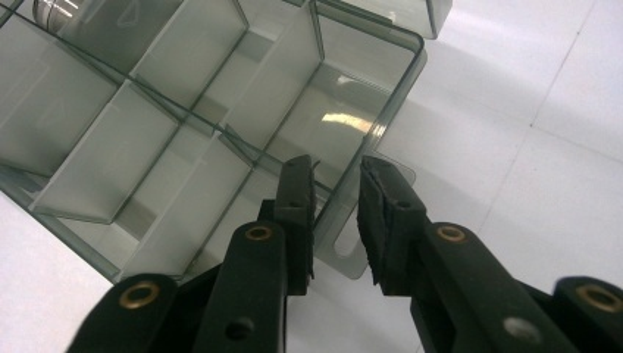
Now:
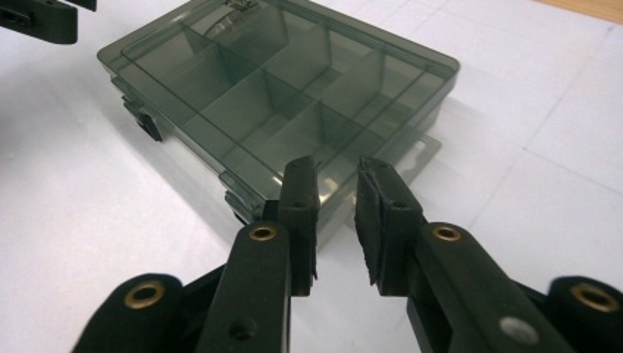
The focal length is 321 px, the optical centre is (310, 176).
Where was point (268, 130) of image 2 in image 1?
[178, 150]
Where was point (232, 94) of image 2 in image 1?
[99, 129]
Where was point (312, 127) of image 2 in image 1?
[227, 159]
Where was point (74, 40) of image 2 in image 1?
moved
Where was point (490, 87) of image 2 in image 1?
[477, 28]
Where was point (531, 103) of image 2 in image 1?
[537, 47]
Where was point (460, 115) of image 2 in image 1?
[439, 82]
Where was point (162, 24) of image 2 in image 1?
out of view
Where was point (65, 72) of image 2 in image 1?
out of view
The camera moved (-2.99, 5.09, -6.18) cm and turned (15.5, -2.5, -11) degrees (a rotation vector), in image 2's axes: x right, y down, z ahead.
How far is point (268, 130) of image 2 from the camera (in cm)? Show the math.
Same point in image 1: (178, 150)
Lens distortion: small
Corrected for the turn = (178, 150) rotated by (-15.5, 2.5, 11) degrees = (193, 213)
Shift in y = 213 − 130 = 83 px
Pixels from centre = 213 − 176 = 37 px
Depth = (focal length × move down − pixels from centre × move ahead) ÷ shift = (321 × 5.09 − 37 × (-6.18)) ÷ 83 = (1633.89 − (-228.66)) ÷ 83 = 1862.55 ÷ 83 = 22.4 cm
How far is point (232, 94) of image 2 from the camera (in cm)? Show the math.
Same point in image 1: (99, 129)
Lens distortion: small
Corrected for the turn = (99, 129) rotated by (-15.5, 2.5, 11) degrees = (126, 179)
Shift in x = 126 − 232 = -106 px
Pixels from centre = 126 − 310 = -184 px
Depth = (focal length × move right − pixels from centre × move ahead) ÷ shift = (321 × (-2.99) − (-184) × (-6.18)) ÷ (-106) = (-959.79 − 1137.12) ÷ (-106) = -2096.91 ÷ (-106) = 19.8 cm
